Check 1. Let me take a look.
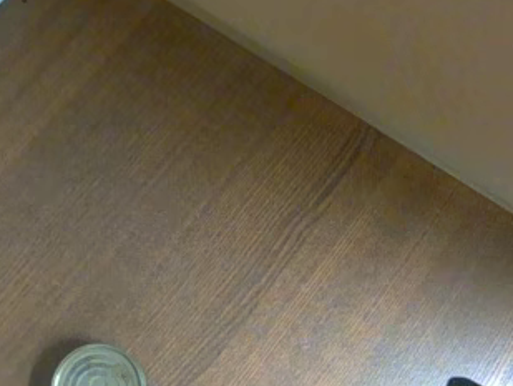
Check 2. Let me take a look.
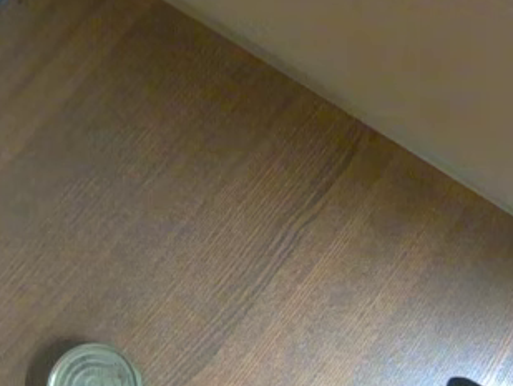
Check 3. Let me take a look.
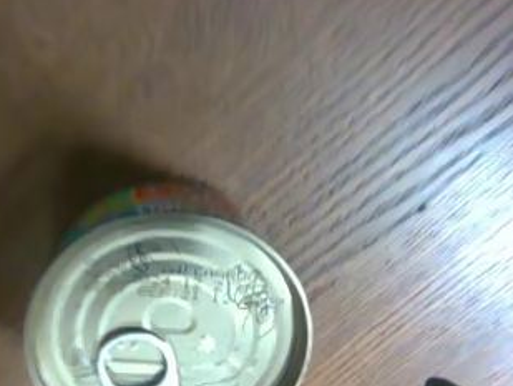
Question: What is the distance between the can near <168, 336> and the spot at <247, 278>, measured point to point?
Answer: 2.6 cm

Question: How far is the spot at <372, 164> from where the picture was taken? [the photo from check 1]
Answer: 53.5 cm

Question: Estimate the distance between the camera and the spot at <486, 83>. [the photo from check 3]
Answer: 17.2 cm

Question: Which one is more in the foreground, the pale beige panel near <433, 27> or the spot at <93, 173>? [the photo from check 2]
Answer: The pale beige panel near <433, 27>

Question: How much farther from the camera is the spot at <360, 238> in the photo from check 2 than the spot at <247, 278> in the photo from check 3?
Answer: 37.3 cm

